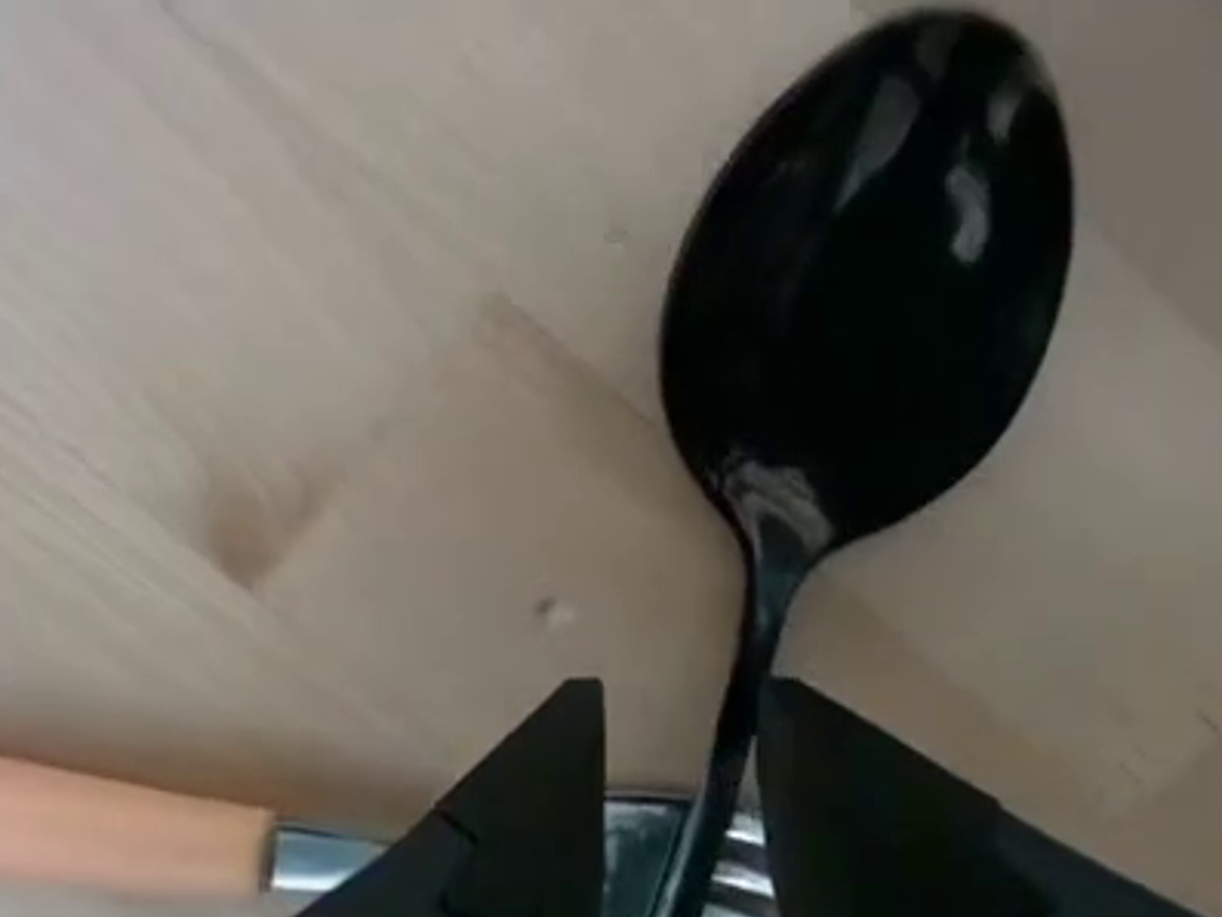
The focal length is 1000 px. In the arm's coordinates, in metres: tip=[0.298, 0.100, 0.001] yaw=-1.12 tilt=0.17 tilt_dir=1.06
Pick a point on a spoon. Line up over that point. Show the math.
Spoon: at (854, 275)
Spot straight below the gripper: (698, 674)
Error right in the image ≈ 0.015 m
Error up in the image ≈ 0.047 m
Image right, in the arm's axes = (cos(yaw), sin(yaw)) = (cos(-1.12), sin(-1.12)) = (0.436, -0.900)
Image up, in the arm's axes = (-sin(yaw), cos(yaw)) = (0.900, 0.436)
Move = error right × image right + error up × image up = 0.015 × (0.436, -0.900) + 0.047 × (0.900, 0.436) = (0.049, 0.007) m
Goal = tip + move = (0.298, 0.100) + (0.049, 0.007) = (0.347, 0.107) m
Distance to move = √(0.049² + 0.007²) = 0.049 m
Lined up before moving (within 0.02 m)? 0.049 ≥ 0.02, so no
